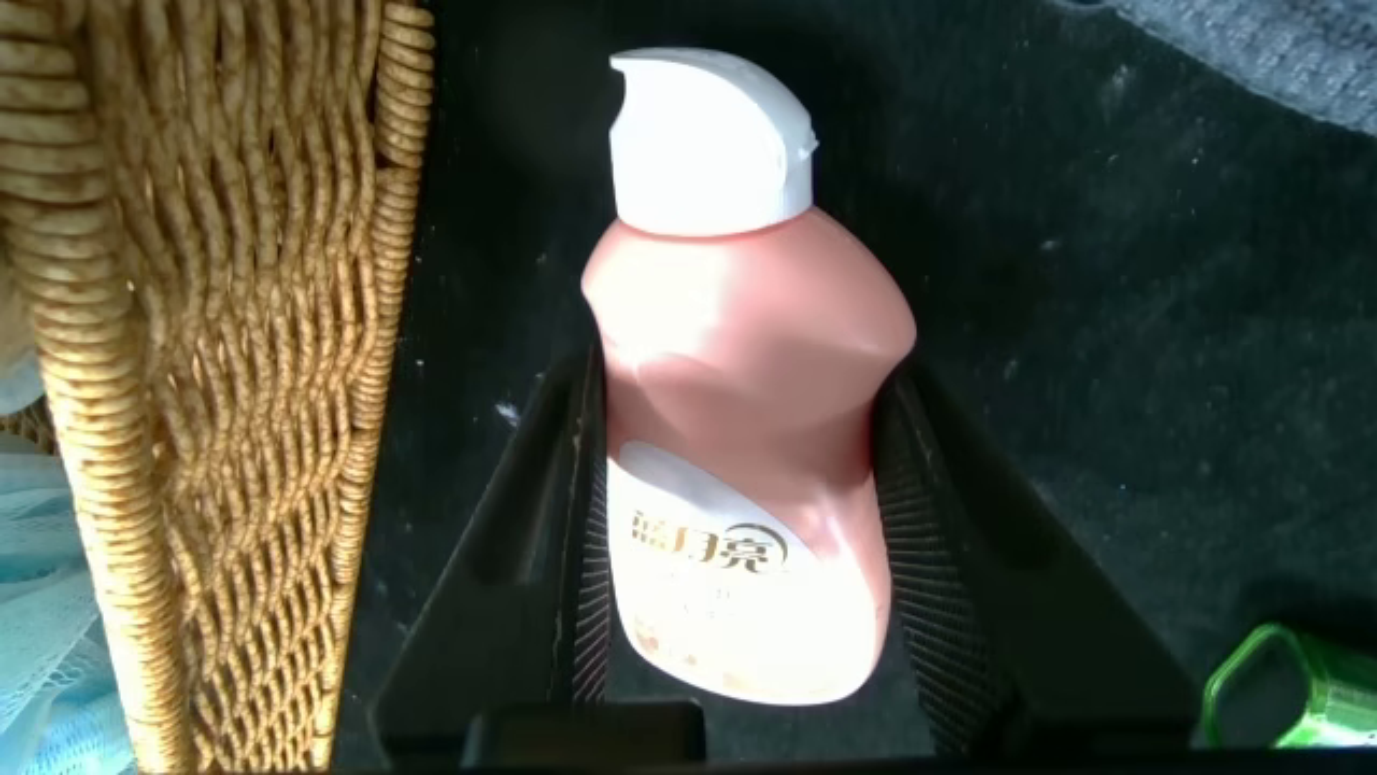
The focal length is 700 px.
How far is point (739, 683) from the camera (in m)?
0.125
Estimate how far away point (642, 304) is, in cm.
10.1
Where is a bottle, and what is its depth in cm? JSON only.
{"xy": [754, 315], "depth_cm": 9.7}
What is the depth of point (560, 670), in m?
0.069
